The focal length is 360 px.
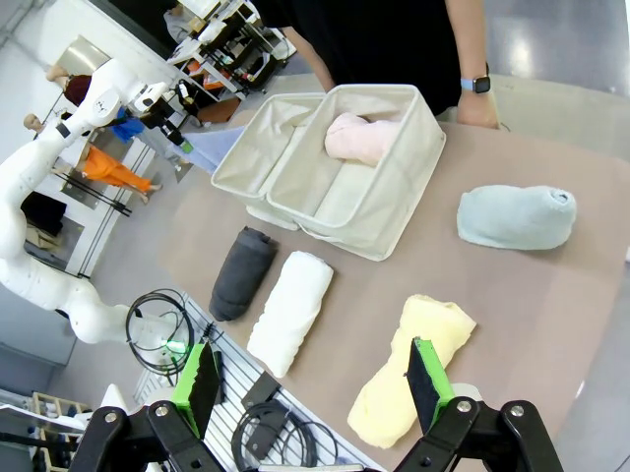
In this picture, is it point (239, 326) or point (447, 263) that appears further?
point (239, 326)

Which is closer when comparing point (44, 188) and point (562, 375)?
point (562, 375)

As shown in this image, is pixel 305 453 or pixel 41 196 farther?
pixel 41 196

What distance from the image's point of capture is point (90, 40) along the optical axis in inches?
115.87

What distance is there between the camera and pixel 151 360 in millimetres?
990

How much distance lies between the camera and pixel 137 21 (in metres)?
3.124

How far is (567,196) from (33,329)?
4817 millimetres

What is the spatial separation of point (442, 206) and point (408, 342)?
9.93 inches

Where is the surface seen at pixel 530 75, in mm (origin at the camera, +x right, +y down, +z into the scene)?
(1169, -921, 1556)

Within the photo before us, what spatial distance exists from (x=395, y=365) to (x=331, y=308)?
0.202m

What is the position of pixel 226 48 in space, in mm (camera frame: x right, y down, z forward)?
(-814, -1781, 2867)

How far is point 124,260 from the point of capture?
3444 millimetres

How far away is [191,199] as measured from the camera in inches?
43.96

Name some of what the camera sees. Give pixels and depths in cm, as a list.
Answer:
- yellow towel [388, 391]: 44.8 cm

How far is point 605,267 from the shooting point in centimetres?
38.8

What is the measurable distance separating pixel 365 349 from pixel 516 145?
0.438m

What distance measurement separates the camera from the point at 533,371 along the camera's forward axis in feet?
1.320

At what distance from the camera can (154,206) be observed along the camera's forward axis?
345.6 cm
